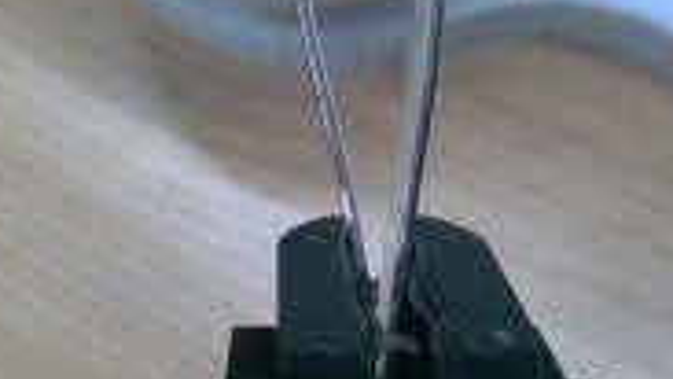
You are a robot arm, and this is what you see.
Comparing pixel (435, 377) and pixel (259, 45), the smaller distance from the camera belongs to pixel (435, 377).
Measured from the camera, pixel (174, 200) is 206 mm away.
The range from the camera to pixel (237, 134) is 213 mm.
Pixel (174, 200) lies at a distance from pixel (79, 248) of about 27 mm.
